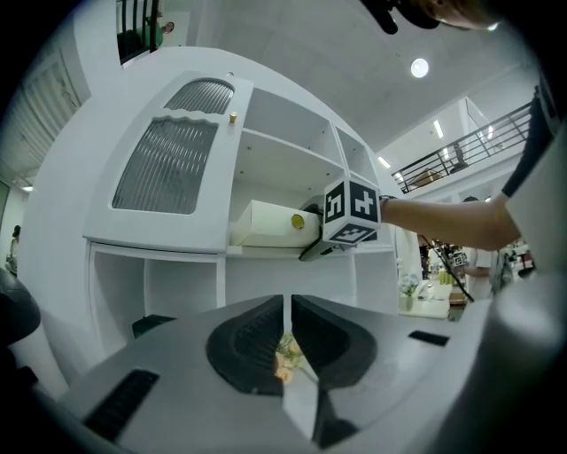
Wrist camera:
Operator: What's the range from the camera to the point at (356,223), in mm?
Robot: It's about 163 millimeters away.
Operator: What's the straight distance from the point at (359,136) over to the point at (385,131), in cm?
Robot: approx 402.3 centimeters
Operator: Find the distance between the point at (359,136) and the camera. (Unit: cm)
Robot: Estimated at 140.1 centimeters.
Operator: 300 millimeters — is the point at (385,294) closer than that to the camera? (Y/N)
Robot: N
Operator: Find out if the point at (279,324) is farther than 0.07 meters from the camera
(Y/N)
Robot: Y
